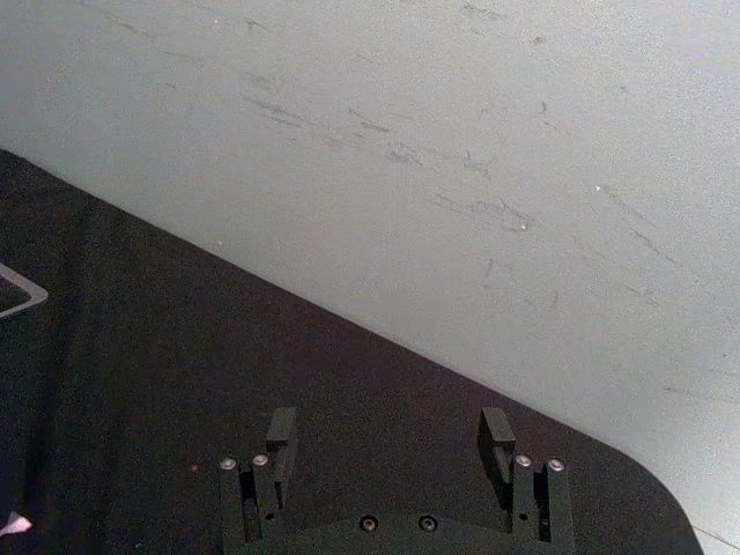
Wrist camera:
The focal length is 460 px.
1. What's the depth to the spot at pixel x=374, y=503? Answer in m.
0.291 m
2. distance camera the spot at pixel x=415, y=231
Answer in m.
0.408 m
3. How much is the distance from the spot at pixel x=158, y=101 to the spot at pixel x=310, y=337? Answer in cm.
26.9 cm
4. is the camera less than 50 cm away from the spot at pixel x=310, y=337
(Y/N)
Y
